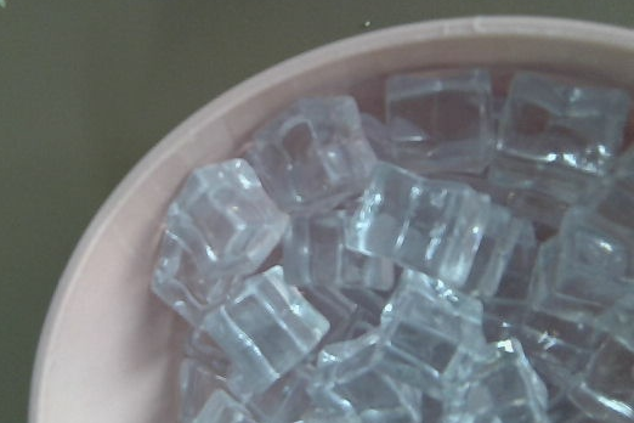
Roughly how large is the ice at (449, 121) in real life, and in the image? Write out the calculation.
Physical size: about 2.4 cm
Opposite edges: (386, 124), (492, 120)
Apparent size = sqrt((492 - 386)^2 + (124 - 120)^2) = 106 px
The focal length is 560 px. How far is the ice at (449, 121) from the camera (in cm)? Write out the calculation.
Depth = focal length * physical size / apparent size = 560 * 2.4 / 106 = 12.7 cm
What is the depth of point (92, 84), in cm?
22.9
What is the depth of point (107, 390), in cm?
16.1
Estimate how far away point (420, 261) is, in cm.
13.5
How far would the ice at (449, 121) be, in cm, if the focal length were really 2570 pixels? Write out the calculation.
Depth = focal length * physical size / apparent size = 2570 * 2.4 / 106 = 58.2 cm
